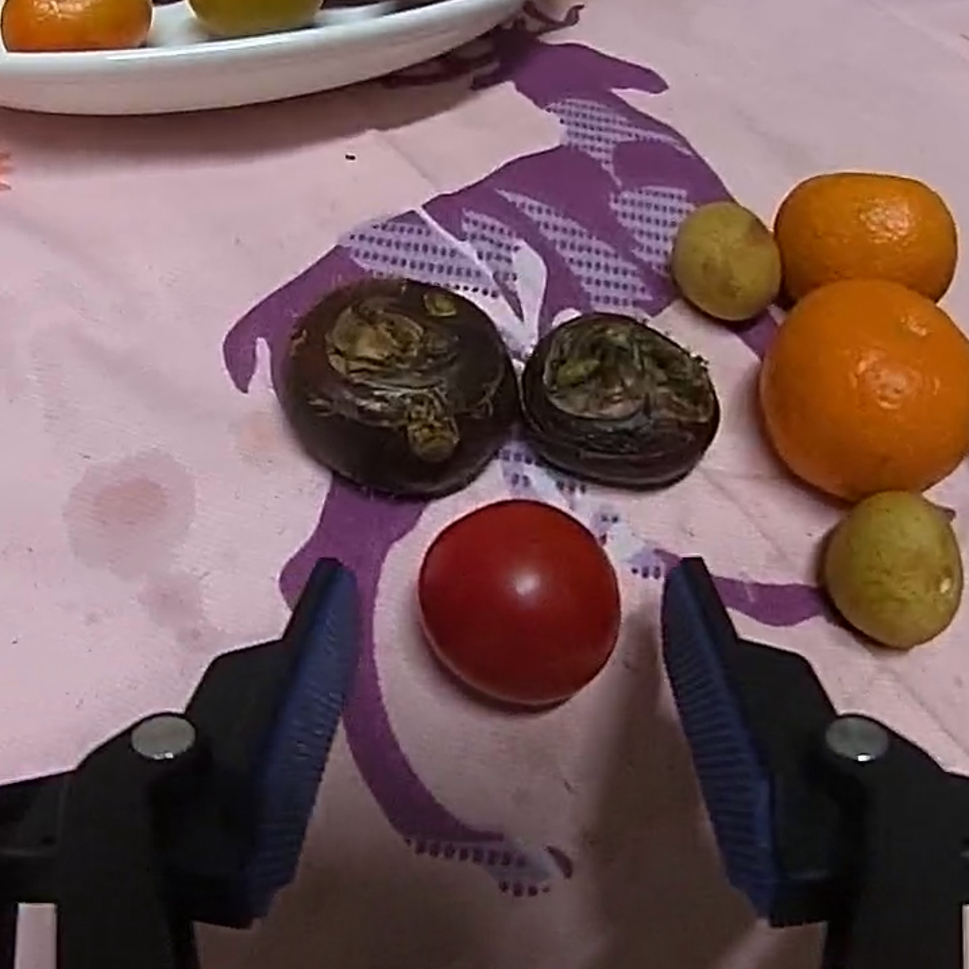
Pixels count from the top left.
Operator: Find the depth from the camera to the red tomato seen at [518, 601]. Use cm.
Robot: Somewhere near 11.3 cm.
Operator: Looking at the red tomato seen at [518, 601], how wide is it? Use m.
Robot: Best guess: 0.030 m.
